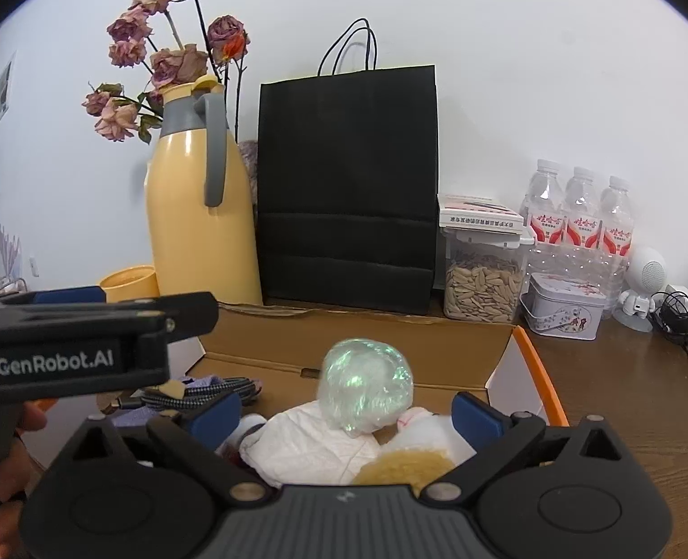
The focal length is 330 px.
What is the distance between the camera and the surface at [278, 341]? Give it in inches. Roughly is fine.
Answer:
The surface at [278, 341] sits about 12 inches away.
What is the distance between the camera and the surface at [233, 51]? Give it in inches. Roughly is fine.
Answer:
The surface at [233, 51] sits about 12 inches away.
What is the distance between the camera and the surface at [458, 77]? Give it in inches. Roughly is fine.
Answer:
The surface at [458, 77] sits about 17 inches away.
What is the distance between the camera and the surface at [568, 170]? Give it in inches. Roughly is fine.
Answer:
The surface at [568, 170] sits about 16 inches away.
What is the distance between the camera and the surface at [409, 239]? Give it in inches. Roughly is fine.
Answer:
The surface at [409, 239] sits about 17 inches away.
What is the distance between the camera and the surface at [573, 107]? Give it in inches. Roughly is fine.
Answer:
The surface at [573, 107] sits about 15 inches away.
